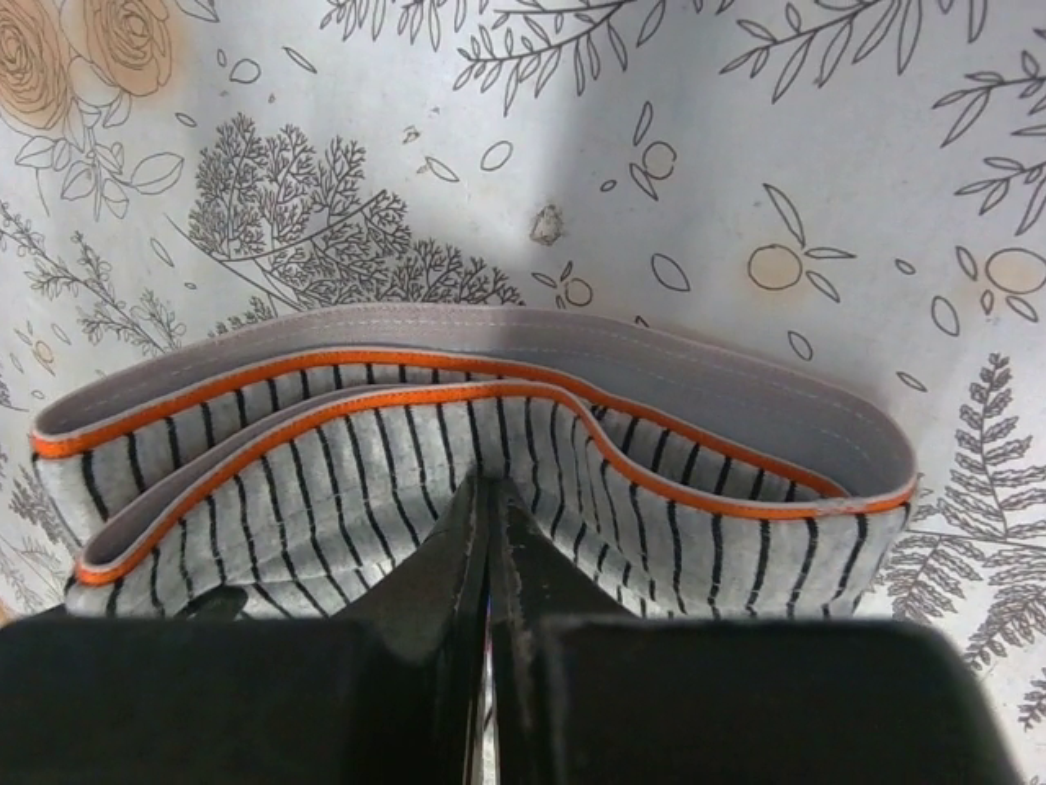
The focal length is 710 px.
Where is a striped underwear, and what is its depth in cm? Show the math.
Pixel: (254, 465)
Opposite edges: (35, 459), (914, 462)
Span in the image = √((914 - 35)² + (462 - 459)²) = 879 px
True span ≈ 13.9 cm
Depth = focal length · true span / span in the image = 710 · 13.9 / 879 = 11.2 cm
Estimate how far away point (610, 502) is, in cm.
12.3
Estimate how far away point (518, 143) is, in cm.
12.8
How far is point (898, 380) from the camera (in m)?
0.117
